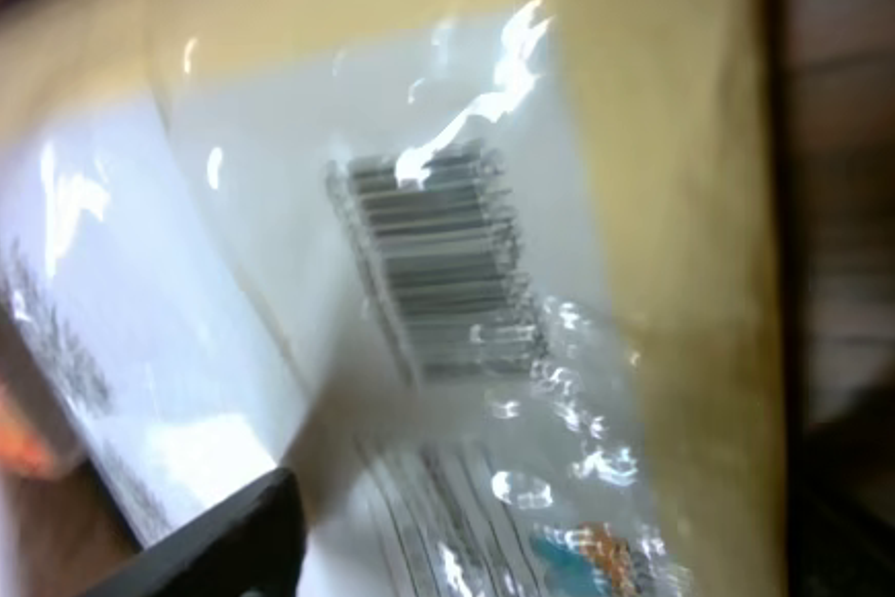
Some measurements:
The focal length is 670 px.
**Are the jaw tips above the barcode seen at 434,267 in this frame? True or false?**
False

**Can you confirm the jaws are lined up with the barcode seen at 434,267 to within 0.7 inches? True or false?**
False

